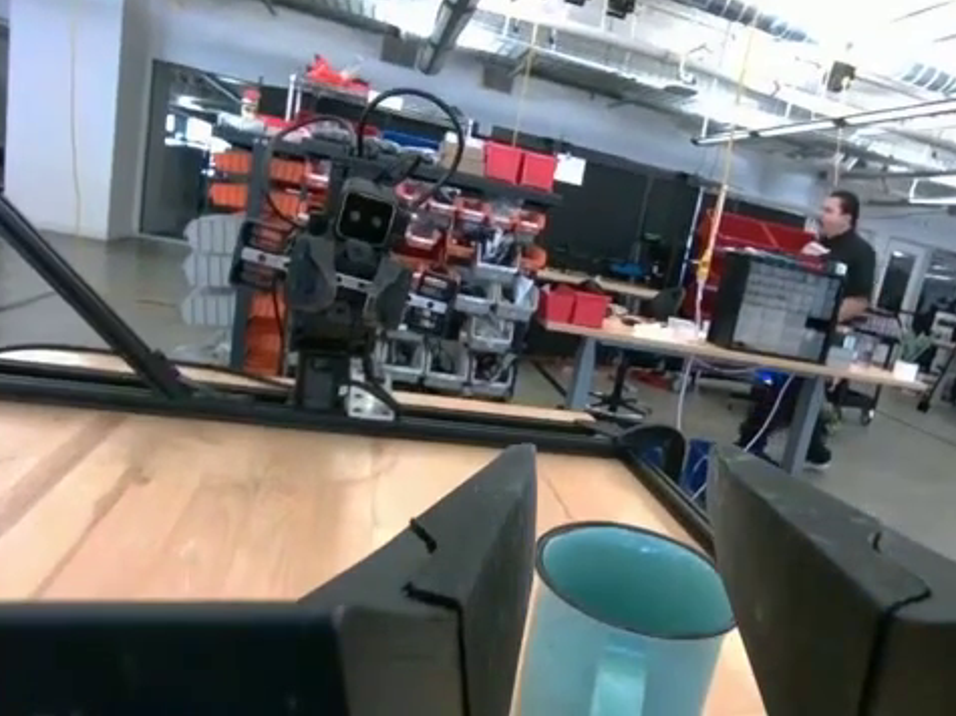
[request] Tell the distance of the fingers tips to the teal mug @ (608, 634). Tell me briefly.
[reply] Measured from the fingertips, the teal mug @ (608, 634) is 21.4 cm away.
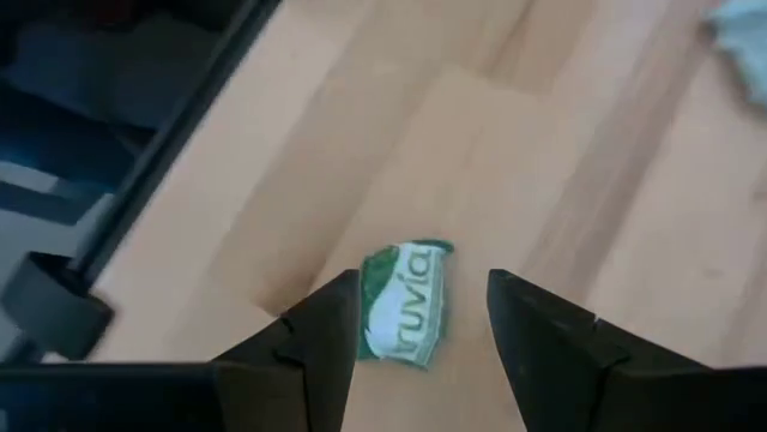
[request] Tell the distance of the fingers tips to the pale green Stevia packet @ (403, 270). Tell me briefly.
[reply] Measured from the fingertips, the pale green Stevia packet @ (403, 270) is 4.0 cm away.
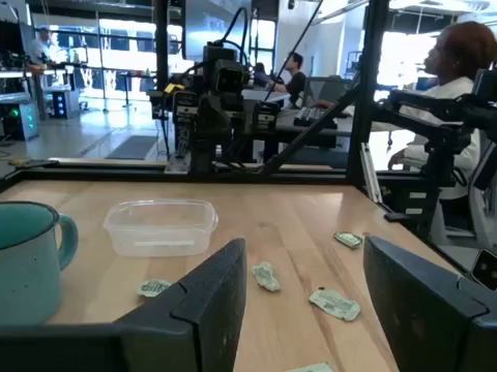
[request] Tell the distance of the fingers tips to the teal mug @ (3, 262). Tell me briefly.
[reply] Measured from the fingertips, the teal mug @ (3, 262) is 28.2 cm away.
